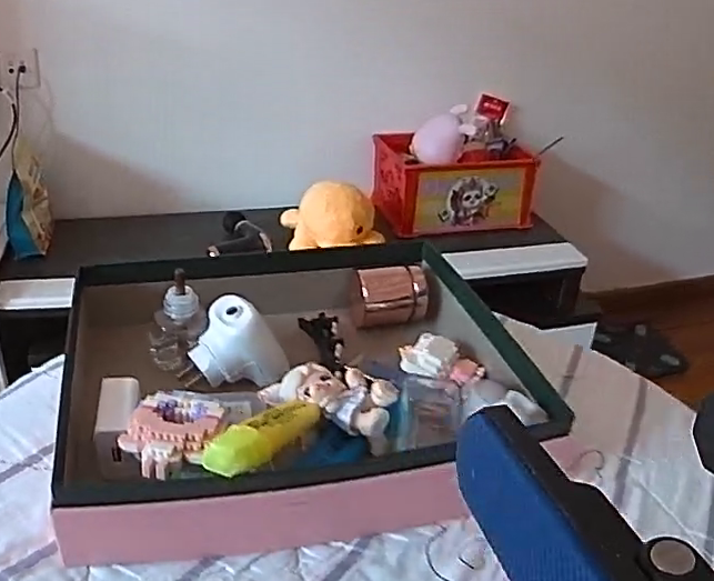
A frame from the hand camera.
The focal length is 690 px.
Q1. How far back from the lens is point 244,454 (inches)?
A1. ~12.2 inches

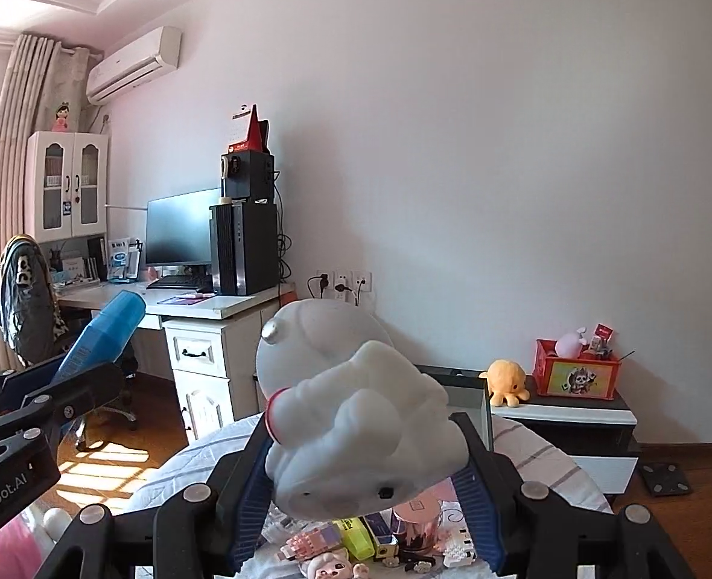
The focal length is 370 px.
Q2. How far back from the lens is point 581,425 (inches)?
A2. ~40.5 inches

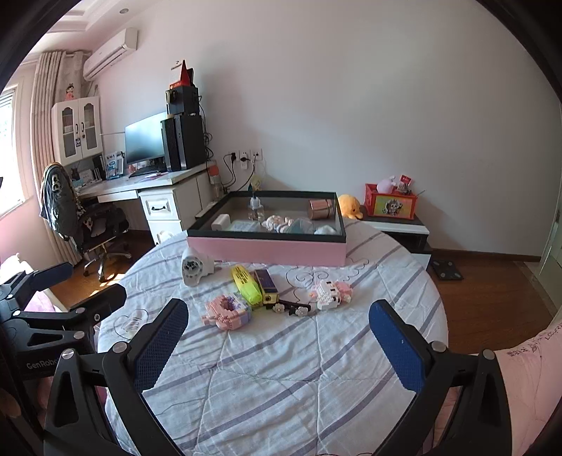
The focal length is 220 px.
Q3. How far back from the lens is point 248,300 (inches)?
A3. ~10.3 inches

